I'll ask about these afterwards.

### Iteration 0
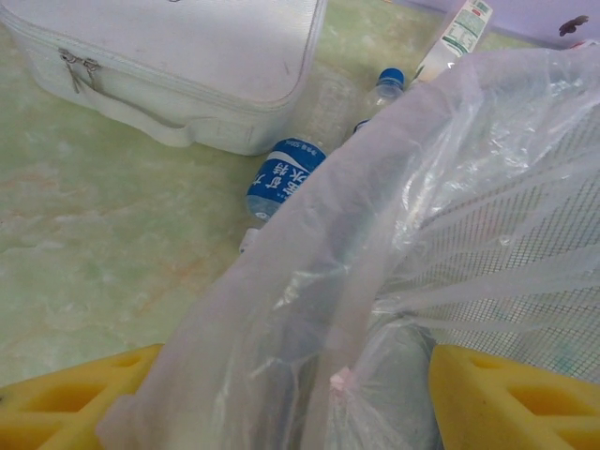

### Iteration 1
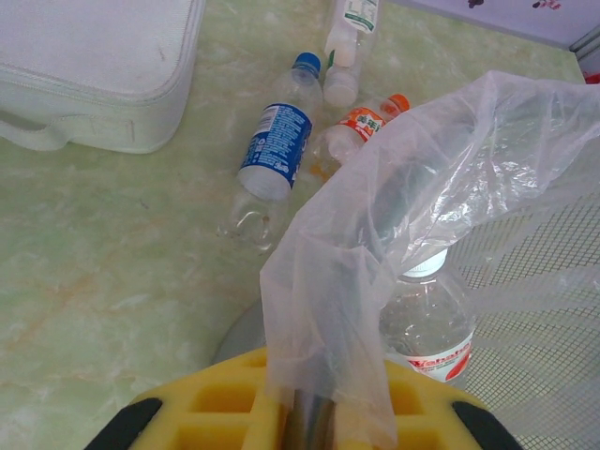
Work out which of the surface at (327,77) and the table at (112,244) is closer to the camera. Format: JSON {"estimate": "table at (112,244)"}
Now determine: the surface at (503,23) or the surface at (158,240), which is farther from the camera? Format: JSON {"estimate": "surface at (503,23)"}
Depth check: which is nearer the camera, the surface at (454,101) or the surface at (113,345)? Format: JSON {"estimate": "surface at (454,101)"}
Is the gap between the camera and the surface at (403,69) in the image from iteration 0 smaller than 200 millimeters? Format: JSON {"estimate": false}
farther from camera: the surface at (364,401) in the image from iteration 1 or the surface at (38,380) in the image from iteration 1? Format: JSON {"estimate": "surface at (38,380) in the image from iteration 1"}
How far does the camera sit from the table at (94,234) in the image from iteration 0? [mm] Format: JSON {"estimate_mm": 324}
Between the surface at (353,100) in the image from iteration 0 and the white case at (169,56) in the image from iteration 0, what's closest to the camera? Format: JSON {"estimate": "white case at (169,56) in the image from iteration 0"}
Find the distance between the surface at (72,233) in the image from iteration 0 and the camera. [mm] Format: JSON {"estimate_mm": 319}
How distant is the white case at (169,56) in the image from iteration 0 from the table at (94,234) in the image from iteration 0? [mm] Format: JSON {"estimate_mm": 166}
